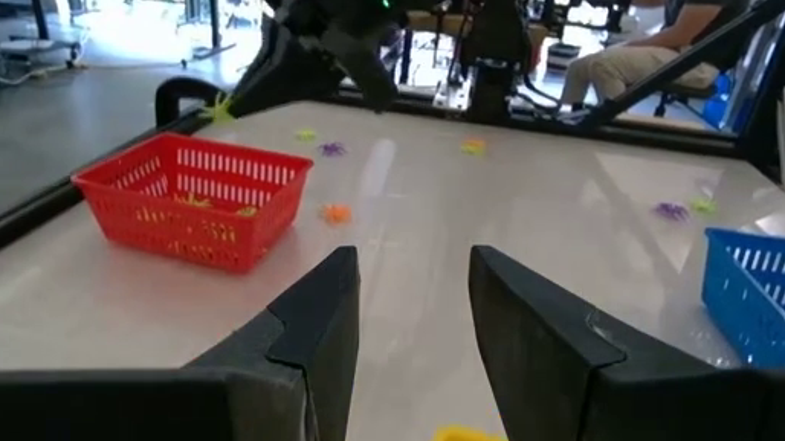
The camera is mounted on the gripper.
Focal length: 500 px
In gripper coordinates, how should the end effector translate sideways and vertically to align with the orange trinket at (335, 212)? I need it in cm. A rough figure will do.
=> 4 centimeters left, 12 centimeters down
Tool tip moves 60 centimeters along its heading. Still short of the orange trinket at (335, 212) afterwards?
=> no
